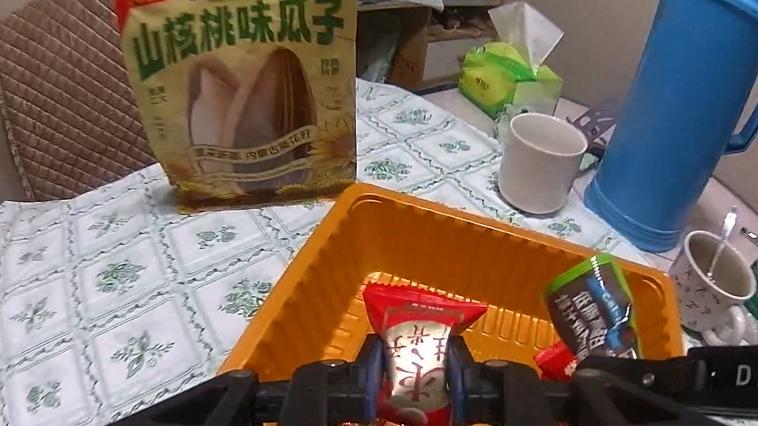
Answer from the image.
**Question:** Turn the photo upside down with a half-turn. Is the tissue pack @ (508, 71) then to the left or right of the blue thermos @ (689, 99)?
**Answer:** Right

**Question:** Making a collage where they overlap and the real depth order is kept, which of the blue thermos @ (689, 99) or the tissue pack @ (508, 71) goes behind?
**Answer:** The tissue pack

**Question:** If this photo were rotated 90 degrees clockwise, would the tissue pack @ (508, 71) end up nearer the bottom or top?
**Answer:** Bottom

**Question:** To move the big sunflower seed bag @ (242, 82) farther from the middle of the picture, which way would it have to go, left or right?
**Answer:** Left

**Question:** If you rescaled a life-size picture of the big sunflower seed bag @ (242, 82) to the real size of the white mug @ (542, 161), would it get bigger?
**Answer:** No

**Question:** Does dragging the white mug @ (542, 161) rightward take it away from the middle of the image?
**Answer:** Yes

